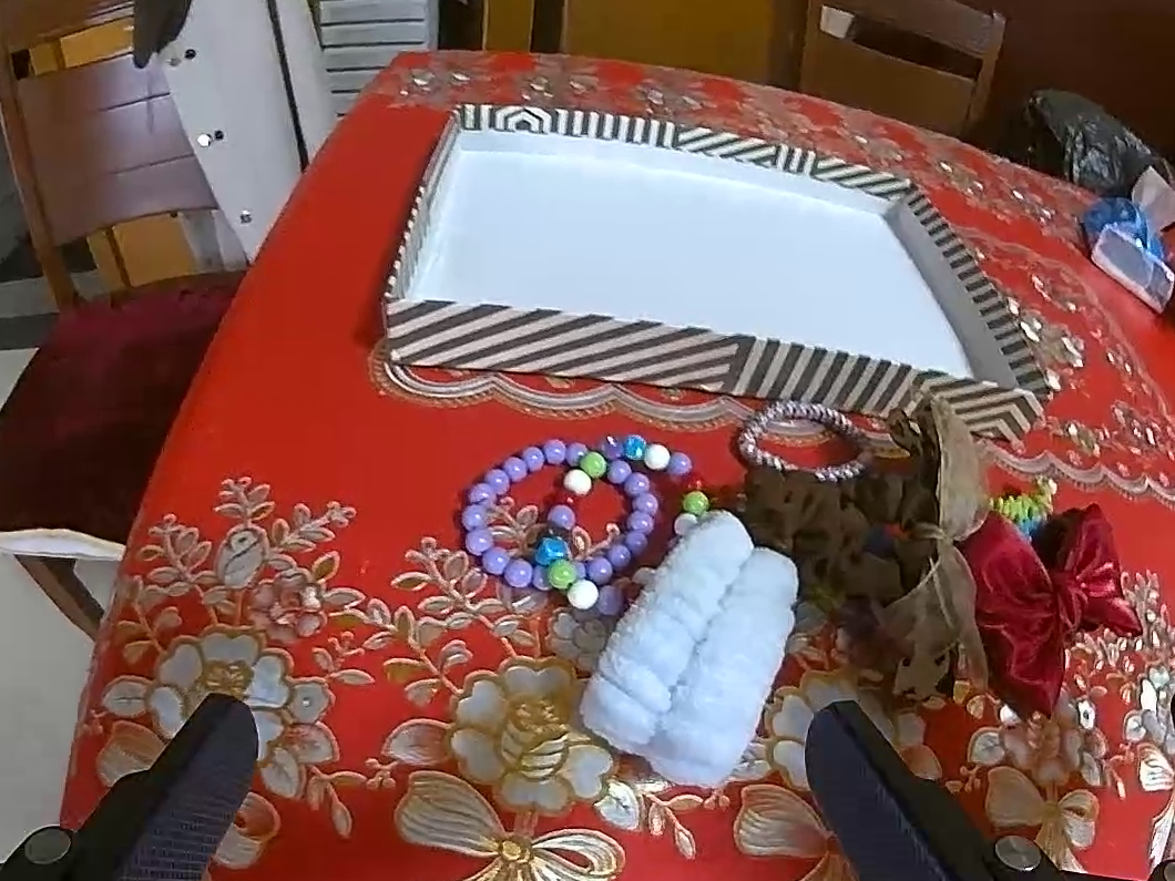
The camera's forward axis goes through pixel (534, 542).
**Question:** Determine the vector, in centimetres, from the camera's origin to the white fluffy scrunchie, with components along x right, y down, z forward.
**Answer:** [4.0, 4.6, 18.0]

